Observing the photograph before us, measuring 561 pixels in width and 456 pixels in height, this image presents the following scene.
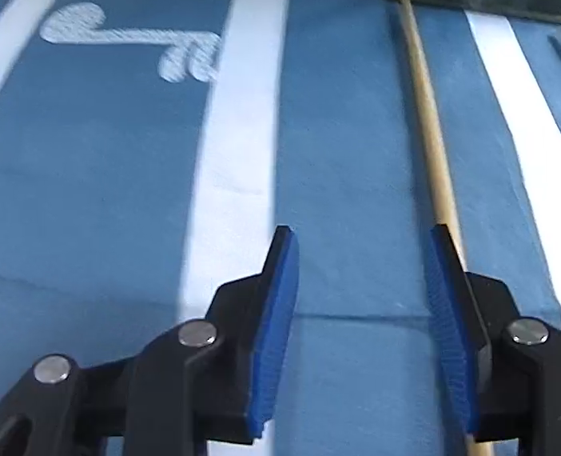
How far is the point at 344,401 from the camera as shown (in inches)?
5.54

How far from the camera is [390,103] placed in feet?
0.66

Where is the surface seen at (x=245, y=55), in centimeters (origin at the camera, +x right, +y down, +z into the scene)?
(-1.7, -7.6, 21.2)

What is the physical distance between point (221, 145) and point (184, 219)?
35mm

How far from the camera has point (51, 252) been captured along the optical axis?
0.519ft

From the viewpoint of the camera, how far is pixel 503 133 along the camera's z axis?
0.20 m

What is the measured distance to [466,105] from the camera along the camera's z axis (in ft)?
0.67

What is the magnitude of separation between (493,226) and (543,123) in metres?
0.07

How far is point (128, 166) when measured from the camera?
178 millimetres

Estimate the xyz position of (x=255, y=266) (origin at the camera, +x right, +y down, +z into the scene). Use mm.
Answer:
(-8, 13, 161)

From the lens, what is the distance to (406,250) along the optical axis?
0.17 metres

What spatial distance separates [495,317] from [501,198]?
111 millimetres

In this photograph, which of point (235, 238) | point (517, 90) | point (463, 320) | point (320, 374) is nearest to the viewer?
point (463, 320)

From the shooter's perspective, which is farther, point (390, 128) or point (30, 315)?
point (390, 128)

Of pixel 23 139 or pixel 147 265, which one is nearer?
pixel 147 265

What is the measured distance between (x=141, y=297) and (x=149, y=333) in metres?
0.01

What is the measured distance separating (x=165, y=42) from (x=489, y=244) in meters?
0.17

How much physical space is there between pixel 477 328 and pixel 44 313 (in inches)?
5.15

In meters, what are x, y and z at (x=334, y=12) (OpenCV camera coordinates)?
(0.026, -0.110, 0.233)

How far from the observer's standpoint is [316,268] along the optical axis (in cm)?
16.2

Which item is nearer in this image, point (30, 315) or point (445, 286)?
point (445, 286)

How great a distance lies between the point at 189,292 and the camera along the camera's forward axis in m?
0.16

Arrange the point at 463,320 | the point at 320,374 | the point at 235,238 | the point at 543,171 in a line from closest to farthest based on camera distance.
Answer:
the point at 463,320 → the point at 320,374 → the point at 235,238 → the point at 543,171
